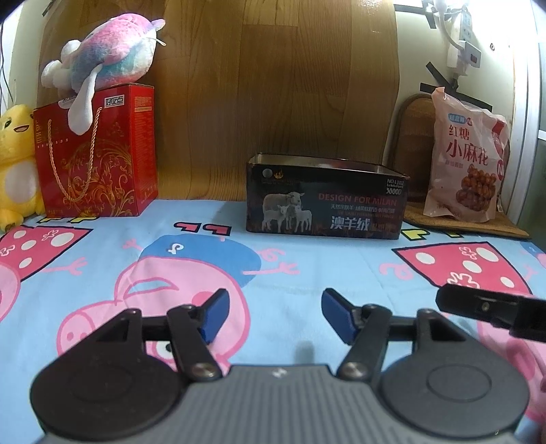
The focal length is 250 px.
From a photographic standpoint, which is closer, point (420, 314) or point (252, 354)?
point (420, 314)

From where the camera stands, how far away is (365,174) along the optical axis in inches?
11.09

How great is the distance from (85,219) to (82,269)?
0.165 metres

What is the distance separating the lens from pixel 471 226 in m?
0.346

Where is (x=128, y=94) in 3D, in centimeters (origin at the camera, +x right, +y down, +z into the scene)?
(-20.5, -19.1, 26.2)

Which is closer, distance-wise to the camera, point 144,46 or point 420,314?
point 420,314

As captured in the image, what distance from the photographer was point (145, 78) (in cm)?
34.2

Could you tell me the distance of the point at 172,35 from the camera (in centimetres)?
31.0

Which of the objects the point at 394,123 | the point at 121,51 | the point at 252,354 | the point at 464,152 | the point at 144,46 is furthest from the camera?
the point at 394,123

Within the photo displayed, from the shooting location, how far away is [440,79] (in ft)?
1.222

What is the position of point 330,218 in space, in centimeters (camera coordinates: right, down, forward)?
(6.2, -2.0, 30.4)

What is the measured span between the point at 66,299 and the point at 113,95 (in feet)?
0.887

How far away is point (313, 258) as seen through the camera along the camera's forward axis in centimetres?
26.2

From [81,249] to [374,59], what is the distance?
51.4 centimetres

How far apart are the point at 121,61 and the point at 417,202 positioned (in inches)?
22.37

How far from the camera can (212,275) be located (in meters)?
0.225

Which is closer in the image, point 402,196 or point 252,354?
point 252,354

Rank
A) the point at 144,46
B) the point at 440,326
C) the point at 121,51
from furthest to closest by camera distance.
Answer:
the point at 144,46
the point at 121,51
the point at 440,326

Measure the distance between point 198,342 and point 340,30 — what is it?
1.508ft

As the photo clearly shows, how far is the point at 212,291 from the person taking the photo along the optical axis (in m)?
0.205

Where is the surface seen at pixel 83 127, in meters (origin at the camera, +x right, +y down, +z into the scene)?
(-0.256, -0.139, 0.235)

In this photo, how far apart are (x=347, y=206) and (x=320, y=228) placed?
4.3cm

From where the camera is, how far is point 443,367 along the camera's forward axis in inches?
2.01
